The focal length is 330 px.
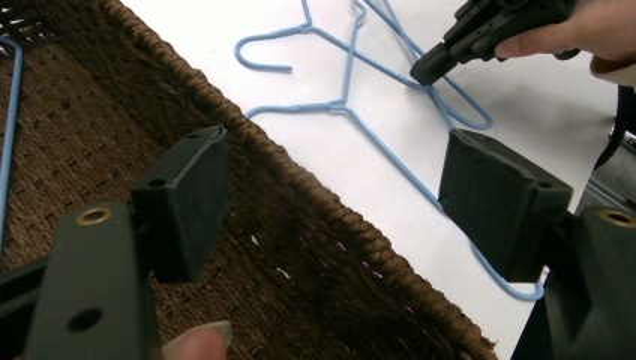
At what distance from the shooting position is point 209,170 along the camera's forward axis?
0.304 ft

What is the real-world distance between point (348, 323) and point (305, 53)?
0.27m

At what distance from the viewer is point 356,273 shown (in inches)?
4.99

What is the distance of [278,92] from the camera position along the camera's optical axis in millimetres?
303

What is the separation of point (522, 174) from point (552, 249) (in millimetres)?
19

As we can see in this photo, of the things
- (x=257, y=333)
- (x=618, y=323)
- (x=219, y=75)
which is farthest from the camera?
(x=219, y=75)

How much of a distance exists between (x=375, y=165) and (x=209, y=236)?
8.06 inches

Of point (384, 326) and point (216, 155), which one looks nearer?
point (216, 155)

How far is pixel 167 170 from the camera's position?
0.08m

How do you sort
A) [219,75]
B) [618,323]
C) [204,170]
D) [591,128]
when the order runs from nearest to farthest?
[618,323] → [204,170] → [219,75] → [591,128]

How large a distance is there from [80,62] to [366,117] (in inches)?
9.81

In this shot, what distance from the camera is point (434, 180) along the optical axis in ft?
0.92

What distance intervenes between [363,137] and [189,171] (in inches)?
8.94

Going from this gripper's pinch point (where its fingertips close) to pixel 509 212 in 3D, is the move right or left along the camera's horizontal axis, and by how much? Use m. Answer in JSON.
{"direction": "right", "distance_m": 0.044}

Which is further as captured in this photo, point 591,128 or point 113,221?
point 591,128

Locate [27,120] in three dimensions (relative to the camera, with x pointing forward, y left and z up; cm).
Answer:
(23.6, 21.3, 4.4)

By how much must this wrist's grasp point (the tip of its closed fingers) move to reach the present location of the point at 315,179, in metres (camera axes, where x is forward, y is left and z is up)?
(0.010, 0.006, -0.004)

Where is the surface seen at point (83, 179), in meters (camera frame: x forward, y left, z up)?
(0.222, 0.161, 0.001)

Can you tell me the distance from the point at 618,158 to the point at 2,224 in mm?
1729

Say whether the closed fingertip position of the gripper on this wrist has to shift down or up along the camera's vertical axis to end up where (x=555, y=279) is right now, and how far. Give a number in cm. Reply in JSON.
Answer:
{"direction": "down", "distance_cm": 2.8}

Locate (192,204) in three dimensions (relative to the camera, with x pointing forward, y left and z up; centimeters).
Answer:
(8.2, 3.1, -0.6)

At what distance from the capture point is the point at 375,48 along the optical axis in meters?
0.36

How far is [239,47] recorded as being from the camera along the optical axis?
1.061ft

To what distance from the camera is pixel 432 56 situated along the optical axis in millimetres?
316

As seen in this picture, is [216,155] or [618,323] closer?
[618,323]

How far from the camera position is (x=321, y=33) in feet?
1.18

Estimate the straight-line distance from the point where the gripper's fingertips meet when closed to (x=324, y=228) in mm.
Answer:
28
